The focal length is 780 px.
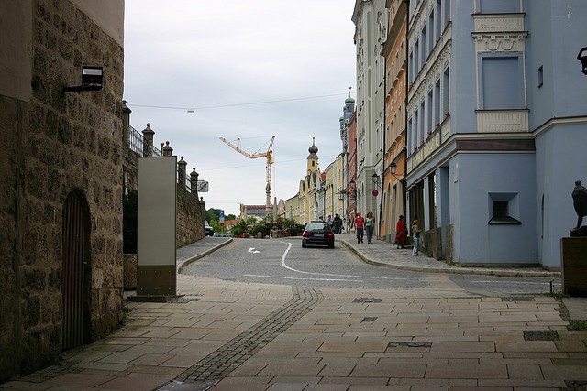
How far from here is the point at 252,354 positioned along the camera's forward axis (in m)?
9.10

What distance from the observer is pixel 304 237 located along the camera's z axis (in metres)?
38.8

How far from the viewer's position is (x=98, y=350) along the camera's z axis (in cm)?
945

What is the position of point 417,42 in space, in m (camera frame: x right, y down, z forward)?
(5.48, -6.75, 34.16)

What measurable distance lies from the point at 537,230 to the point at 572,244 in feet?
37.2

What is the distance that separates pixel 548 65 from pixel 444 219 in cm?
738

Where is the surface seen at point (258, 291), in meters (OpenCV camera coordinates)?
(-0.76, 2.08, 16.77)

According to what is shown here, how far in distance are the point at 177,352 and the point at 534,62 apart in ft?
60.0

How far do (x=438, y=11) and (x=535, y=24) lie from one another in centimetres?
562

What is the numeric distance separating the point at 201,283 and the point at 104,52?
942 centimetres

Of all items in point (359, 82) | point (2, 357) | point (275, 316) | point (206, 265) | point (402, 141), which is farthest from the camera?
point (359, 82)

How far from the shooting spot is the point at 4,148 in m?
7.59

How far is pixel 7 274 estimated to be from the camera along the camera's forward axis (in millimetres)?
7566

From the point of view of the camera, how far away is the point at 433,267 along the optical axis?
24.0 metres

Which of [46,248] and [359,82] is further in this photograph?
[359,82]

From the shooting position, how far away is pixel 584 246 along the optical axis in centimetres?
1315

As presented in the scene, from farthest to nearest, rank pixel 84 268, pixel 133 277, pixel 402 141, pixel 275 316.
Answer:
pixel 402 141 → pixel 133 277 → pixel 275 316 → pixel 84 268

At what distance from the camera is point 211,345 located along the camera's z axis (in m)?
9.72

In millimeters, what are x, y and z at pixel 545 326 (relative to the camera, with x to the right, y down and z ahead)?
(3299, 1719, 10156)

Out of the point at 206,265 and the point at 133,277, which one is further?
the point at 206,265

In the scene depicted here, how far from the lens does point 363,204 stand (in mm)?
59812

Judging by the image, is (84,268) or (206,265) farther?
(206,265)

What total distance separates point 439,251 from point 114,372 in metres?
20.8
